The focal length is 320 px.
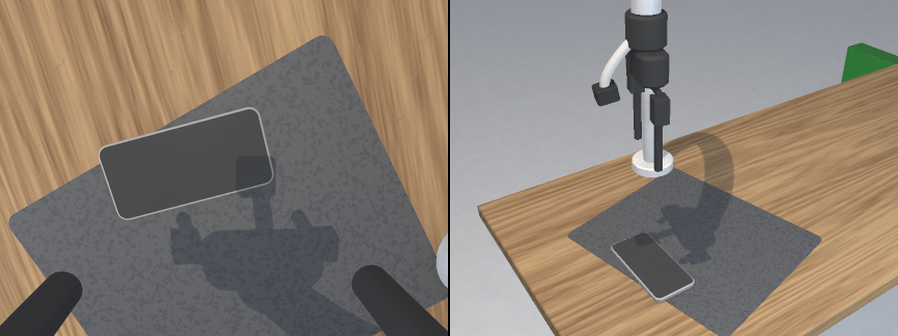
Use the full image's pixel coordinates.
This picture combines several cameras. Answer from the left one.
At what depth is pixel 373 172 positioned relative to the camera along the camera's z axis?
311 millimetres

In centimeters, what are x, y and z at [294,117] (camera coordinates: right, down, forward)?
(6.7, -4.8, 30.1)

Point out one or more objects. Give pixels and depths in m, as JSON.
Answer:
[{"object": "phone", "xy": [187, 164], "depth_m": 0.299}]

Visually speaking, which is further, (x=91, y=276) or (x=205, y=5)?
(x=91, y=276)

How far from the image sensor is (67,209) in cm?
31.3

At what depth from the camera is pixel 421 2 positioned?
285 millimetres

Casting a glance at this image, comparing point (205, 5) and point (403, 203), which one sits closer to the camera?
point (205, 5)

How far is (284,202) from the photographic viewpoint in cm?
31.5

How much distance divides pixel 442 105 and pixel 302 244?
190mm

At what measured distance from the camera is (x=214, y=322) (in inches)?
13.27

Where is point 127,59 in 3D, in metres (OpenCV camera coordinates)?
(-0.088, -0.100, 0.290)

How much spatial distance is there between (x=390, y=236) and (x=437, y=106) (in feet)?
0.440

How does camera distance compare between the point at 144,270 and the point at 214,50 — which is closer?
the point at 214,50

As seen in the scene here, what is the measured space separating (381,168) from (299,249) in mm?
114

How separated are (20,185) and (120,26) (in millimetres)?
181

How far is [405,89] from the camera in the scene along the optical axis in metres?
0.298

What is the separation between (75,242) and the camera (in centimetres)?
31.9

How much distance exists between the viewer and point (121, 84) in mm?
294
